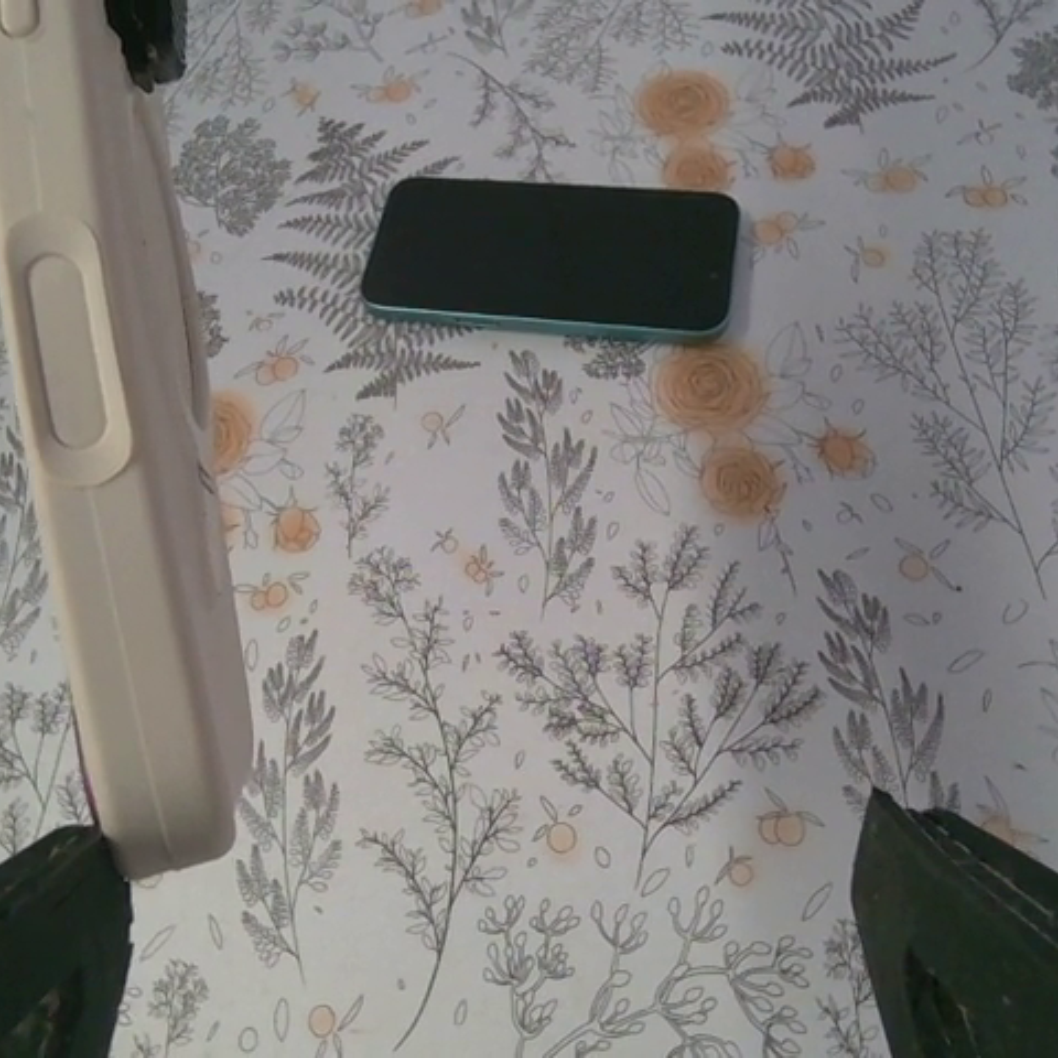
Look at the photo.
### Length of the bare black phone in inches? Round it. Return JSON.
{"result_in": 6}

### I'm wondering how far the beige case at [104, 441] is from the bare black phone at [552, 254]. (Unit: inches) Round it. Return JSON.
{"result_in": 12}

### how far away is the bare black phone from the camera in this shot
(Unit: inches) Round it. Return JSON.
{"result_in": 15}

